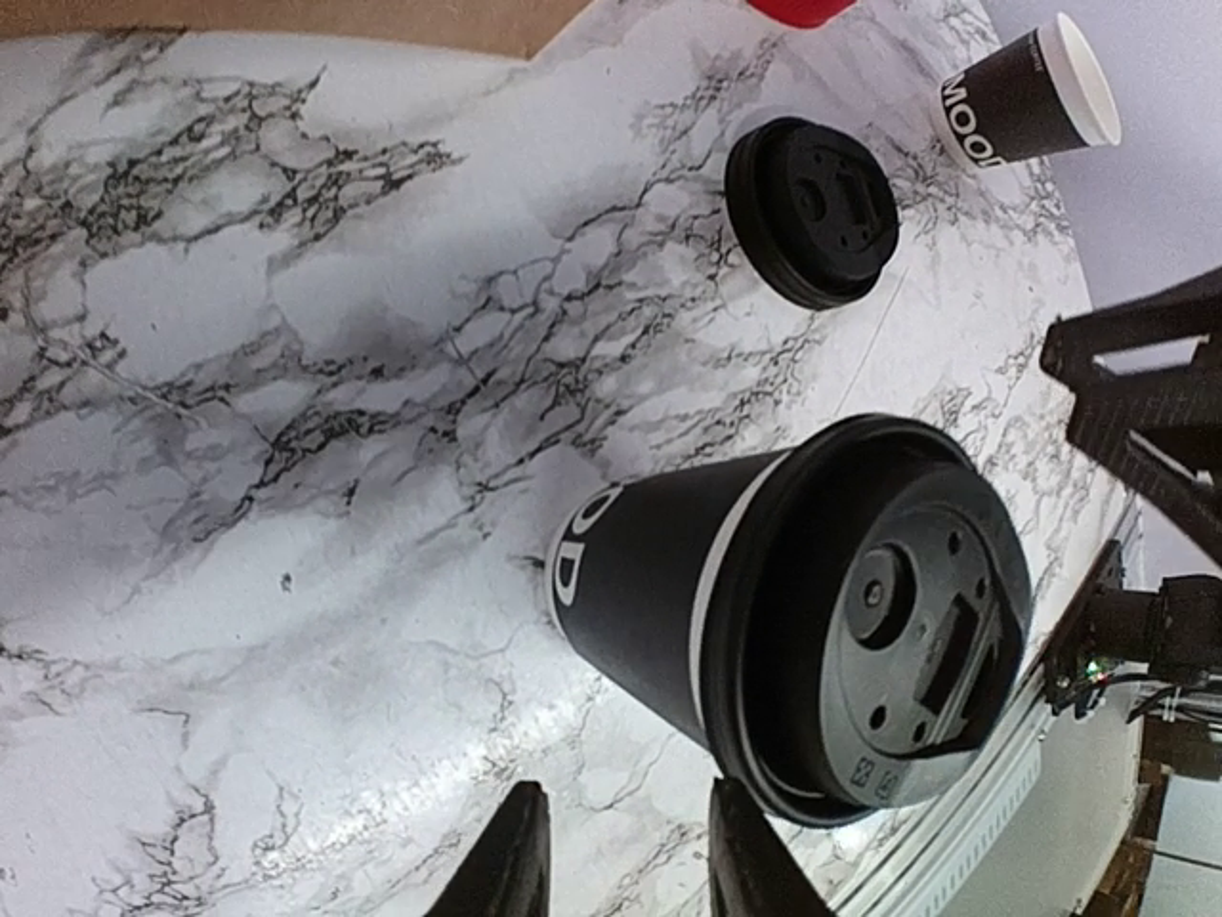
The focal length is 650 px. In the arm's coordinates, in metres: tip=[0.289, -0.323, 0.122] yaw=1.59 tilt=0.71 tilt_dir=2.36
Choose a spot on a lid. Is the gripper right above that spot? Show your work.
Lid: at (808, 191)
Spot straight below the gripper: (442, 660)
Offset right in the picture ≈ 0.143 m
Offset up in the picture ≈ 0.175 m
Picture right, in the arm's axes = (cos(yaw), sin(yaw)) = (cos(1.59), sin(1.59)) = (-0.019, 1.000)
Picture up, in the arm's axes = (-sin(yaw), cos(yaw)) = (-1.000, -0.019)
Move = offset right × picture right + offset up × picture up = 0.143 × (-0.019, 1.000) + 0.175 × (-1.000, -0.019) = (-0.178, 0.140) m
Target = tip + move = (0.289, -0.323) + (-0.178, 0.140) = (0.111, -0.183) m
Distance to move = √((-0.178)² + 0.140²) = 0.226 m
Lined up (within 0.02 m)? 0.226 ≥ 0.02, so no
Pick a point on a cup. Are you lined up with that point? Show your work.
Cup: at (1033, 100)
Spot straight below the gripper: (442, 660)
Offset right in the picture ≈ 0.297 m
Offset up in the picture ≈ 0.271 m
Picture right, in the arm's axes = (cos(yaw), sin(yaw)) = (cos(1.59), sin(1.59)) = (-0.019, 1.000)
Picture up, in the arm's axes = (-sin(yaw), cos(yaw)) = (-1.000, -0.019)
Move = offset right × picture right + offset up × picture up = 0.297 × (-0.019, 1.000) + 0.271 × (-1.000, -0.019) = (-0.277, 0.292) m
Target = tip + move = (0.289, -0.323) + (-0.277, 0.292) = (0.012, -0.031) m
Distance to move = √((-0.277)² + 0.292²) = 0.402 m
Lined up (within 0.02 m)? 0.402 ≥ 0.02, so no
